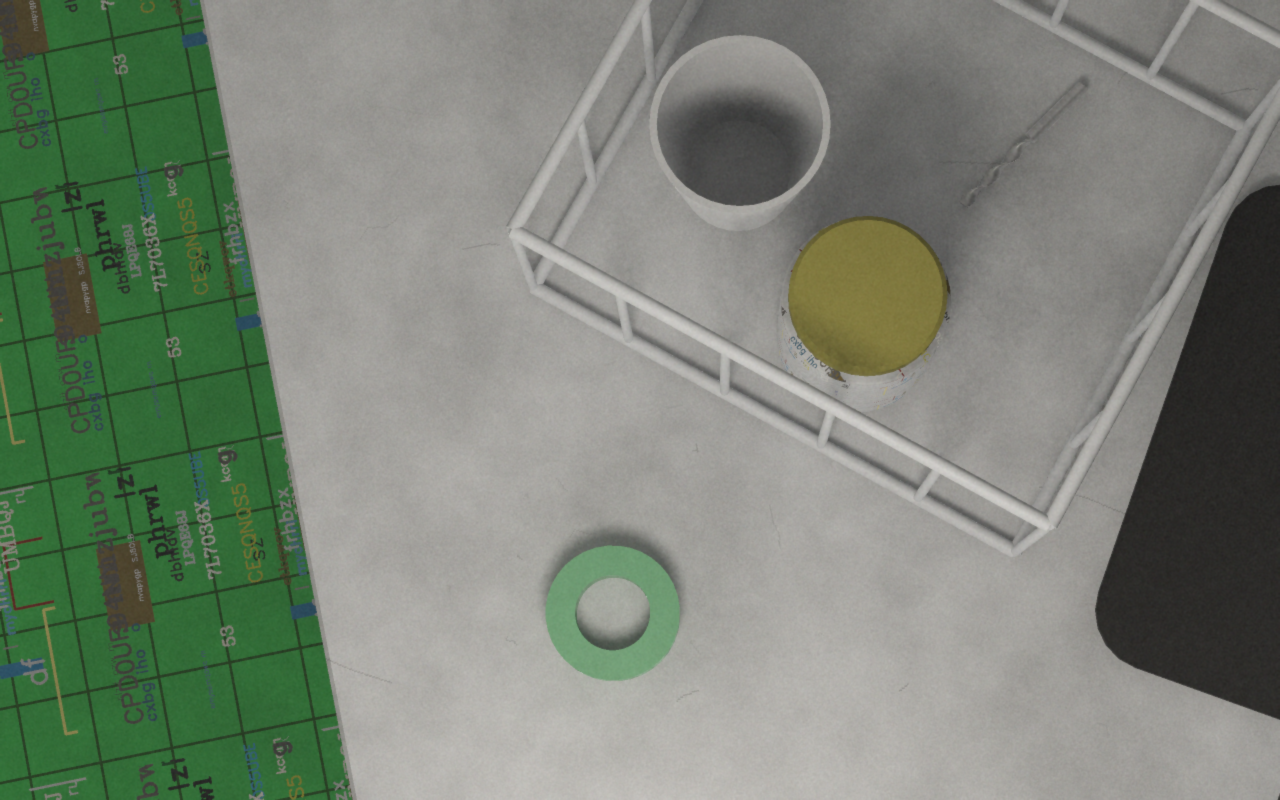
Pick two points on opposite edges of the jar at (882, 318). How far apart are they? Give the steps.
True span ≈ 6.7 cm
Endpoints: (786, 270), (937, 346)
Span in pixels = √((937 - 786)² + (346 - 270)²) = 169 px
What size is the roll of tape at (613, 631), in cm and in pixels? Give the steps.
True span ≈ 5.7 cm
Endpoints: (613, 546), (613, 680)
Span in pixels = 680 - 546 = 134 px
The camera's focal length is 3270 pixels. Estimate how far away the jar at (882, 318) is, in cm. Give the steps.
Depth = focal length · true span / span in pixels = 3270 · 6.7 / 169 = 129.6 cm
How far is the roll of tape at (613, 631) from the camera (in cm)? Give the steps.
Depth = focal length · true span / span in pixels = 3270 · 5.7 / 134 = 139.1 cm
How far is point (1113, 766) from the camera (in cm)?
139.2
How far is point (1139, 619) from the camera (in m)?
1.389
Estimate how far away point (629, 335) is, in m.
1.389
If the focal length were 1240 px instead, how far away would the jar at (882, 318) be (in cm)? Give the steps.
Depth = focal length · true span / span in pixels = 1240 · 6.7 / 169 = 49.2 cm
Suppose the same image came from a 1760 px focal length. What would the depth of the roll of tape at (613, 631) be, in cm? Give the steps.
Depth = focal length · true span / span in pixels = 1760 · 5.7 / 134 = 74.9 cm
